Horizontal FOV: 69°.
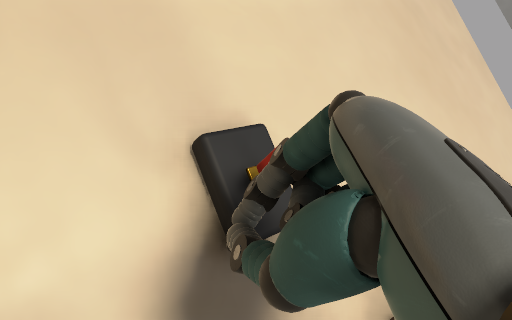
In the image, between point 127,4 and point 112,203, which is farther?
point 127,4

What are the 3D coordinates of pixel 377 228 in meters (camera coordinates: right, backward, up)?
(0.030, -0.092, -0.017)

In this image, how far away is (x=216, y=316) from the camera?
0.223 metres

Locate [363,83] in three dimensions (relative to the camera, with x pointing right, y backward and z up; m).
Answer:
(0.121, -0.417, 0.086)

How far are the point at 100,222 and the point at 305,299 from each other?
13.6 cm

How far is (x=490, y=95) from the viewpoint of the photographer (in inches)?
25.22

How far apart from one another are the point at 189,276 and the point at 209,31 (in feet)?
0.647

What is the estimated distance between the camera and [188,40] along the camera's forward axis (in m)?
0.292

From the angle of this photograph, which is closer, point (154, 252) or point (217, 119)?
point (154, 252)

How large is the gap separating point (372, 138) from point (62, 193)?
0.551ft

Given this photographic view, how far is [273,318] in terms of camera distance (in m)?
0.244

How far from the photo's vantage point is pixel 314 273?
10.4 cm

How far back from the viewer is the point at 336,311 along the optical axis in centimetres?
27.6

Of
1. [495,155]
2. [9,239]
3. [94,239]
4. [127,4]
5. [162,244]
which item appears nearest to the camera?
[9,239]

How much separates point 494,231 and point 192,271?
0.182 m

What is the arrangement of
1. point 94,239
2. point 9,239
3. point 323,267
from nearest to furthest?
1. point 323,267
2. point 9,239
3. point 94,239

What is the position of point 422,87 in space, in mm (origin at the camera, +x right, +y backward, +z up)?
(225, -500, 98)

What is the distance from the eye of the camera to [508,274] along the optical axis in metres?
0.068

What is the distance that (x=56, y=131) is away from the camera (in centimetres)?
21.0

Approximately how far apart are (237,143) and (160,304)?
112 mm

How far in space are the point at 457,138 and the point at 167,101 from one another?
0.415 metres

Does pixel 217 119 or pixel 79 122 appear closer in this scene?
pixel 79 122

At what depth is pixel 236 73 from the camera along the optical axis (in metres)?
0.309
